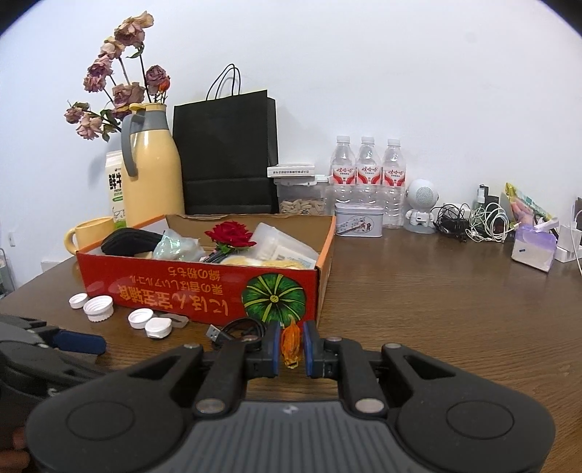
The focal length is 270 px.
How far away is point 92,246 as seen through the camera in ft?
1.022

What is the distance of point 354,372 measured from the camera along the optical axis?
73 millimetres

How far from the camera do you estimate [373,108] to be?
1.934 ft

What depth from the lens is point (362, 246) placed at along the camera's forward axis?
507 mm

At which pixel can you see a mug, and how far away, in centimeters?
(89, 233), 43.1 centimeters

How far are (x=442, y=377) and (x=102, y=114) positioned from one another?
840 mm

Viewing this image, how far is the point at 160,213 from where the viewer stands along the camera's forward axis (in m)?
0.497

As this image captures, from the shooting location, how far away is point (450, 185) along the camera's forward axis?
0.627 metres

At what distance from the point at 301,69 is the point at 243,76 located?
156mm

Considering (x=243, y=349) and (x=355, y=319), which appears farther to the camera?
(x=355, y=319)

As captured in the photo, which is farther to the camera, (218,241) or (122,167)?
(122,167)

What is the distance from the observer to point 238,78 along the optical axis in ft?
1.952

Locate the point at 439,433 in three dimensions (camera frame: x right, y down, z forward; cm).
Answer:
(3.1, 3.5, 4.2)

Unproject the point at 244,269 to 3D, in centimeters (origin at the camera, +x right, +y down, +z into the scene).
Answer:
(-4.1, 0.6, 23.0)

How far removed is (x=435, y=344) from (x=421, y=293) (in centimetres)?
10.7

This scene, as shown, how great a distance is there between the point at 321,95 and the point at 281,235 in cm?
48.4

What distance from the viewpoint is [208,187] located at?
0.601 m

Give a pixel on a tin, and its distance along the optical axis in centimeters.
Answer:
[358,220], 55.9 centimeters

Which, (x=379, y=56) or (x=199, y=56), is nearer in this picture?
(x=379, y=56)
